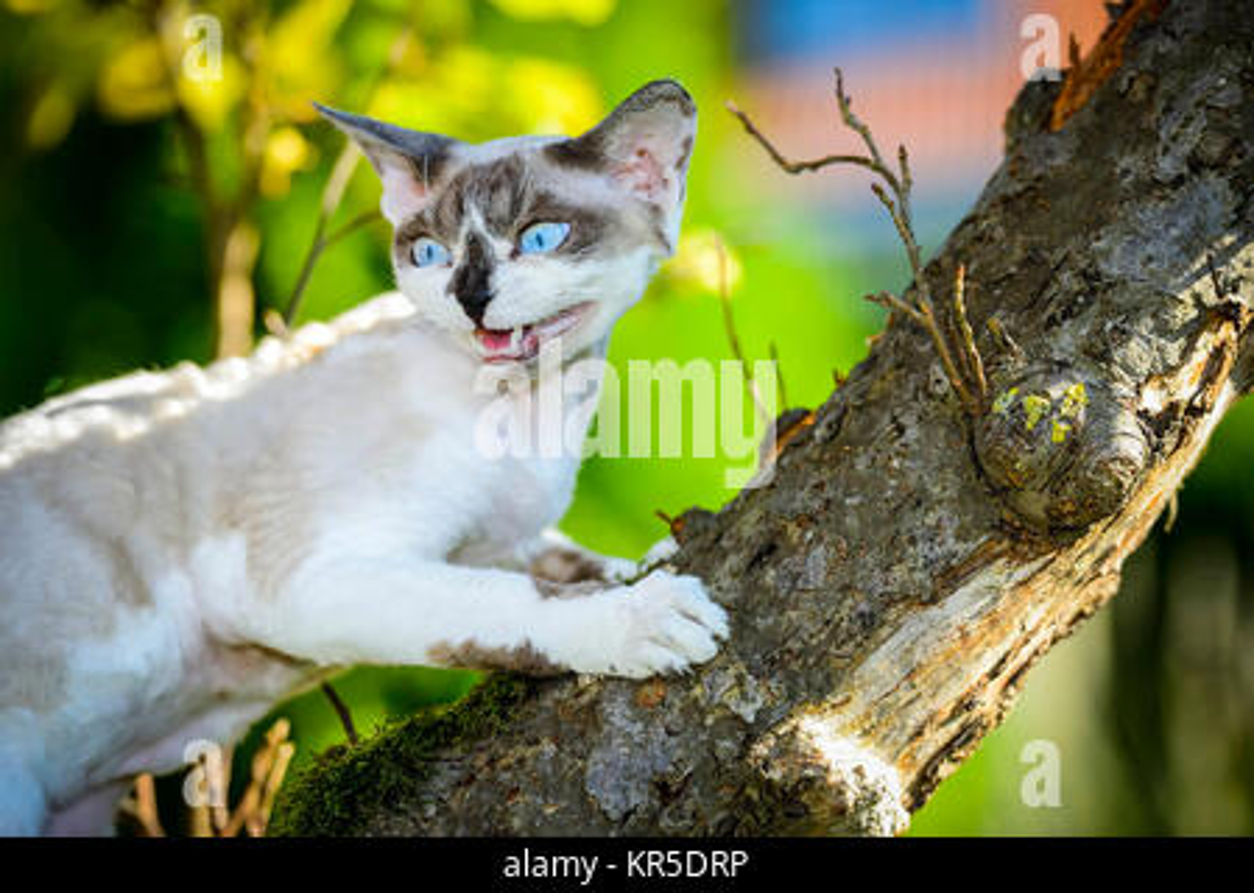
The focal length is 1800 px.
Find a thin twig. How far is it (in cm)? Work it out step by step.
Position in the image: (903, 227)
Endpoints: (836, 71), (984, 408)
Size in pixels = sqrt((984 - 836)^2 + (408 - 71)^2) = 368 px
Physical size ≈ 11.5 cm
Distance from the camera = focal length * physical size / size in pixels = 1800 * 11.5 / 368 = 56.2 cm
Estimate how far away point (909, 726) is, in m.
0.563
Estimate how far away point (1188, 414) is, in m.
0.568
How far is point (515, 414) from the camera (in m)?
0.688
